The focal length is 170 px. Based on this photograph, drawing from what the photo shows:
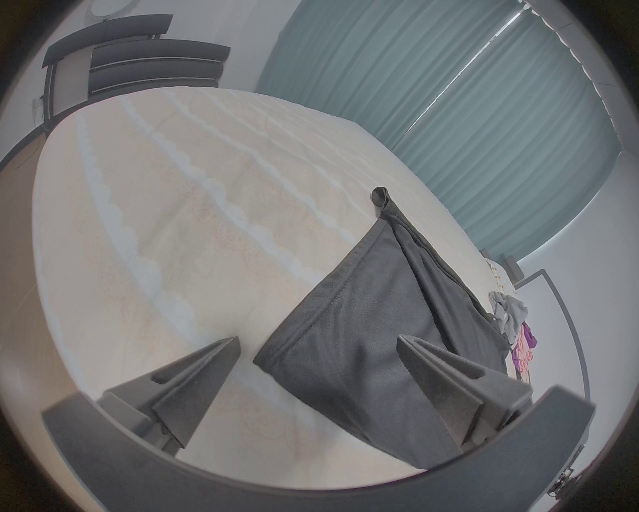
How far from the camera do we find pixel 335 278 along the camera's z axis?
145 millimetres

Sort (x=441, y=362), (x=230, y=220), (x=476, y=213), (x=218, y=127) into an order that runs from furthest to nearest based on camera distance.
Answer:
(x=476, y=213) → (x=218, y=127) → (x=230, y=220) → (x=441, y=362)

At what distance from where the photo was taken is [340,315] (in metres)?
0.128

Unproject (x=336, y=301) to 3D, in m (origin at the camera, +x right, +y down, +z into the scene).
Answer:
(0.014, 0.036, 0.134)

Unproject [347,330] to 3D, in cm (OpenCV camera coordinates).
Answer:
(2.2, 5.6, 12.4)

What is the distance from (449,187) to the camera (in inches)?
47.70

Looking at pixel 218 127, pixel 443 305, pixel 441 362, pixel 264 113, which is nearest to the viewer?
pixel 441 362

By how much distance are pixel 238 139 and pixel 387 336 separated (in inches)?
10.91

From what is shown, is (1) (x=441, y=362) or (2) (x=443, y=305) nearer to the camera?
(1) (x=441, y=362)

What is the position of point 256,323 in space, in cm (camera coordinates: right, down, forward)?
(-3.7, 4.0, 9.5)

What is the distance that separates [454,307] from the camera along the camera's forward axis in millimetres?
237

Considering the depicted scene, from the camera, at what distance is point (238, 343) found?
0.083m

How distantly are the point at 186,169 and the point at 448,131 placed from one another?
169.1 centimetres

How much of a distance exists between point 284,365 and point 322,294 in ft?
0.191

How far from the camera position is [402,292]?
0.585 ft

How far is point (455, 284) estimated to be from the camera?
0.958ft

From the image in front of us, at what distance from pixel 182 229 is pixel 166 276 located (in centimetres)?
3.5

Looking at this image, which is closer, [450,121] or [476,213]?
[450,121]

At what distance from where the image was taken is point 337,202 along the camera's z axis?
216 millimetres

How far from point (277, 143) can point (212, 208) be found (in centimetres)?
17.2

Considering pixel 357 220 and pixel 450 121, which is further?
pixel 450 121

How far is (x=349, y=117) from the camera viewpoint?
50.05 inches

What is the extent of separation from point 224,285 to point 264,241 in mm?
46
